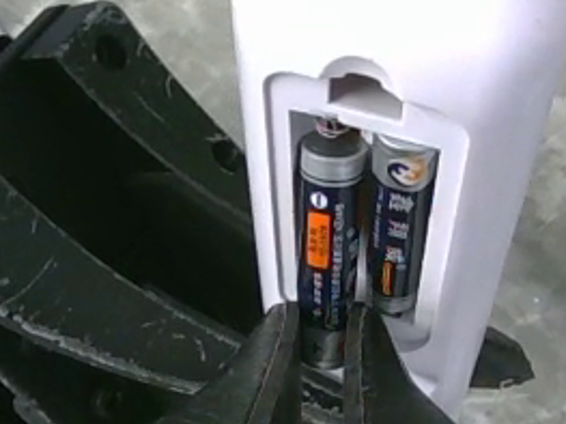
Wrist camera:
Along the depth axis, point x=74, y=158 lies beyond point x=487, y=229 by 0.06 m.
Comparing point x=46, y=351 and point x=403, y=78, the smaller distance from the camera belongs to point x=403, y=78.
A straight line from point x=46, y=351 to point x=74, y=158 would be 0.04 m long.
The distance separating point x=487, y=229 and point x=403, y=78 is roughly 0.03 m.
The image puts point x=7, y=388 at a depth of 0.18 m.
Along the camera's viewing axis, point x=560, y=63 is 0.11 m out.
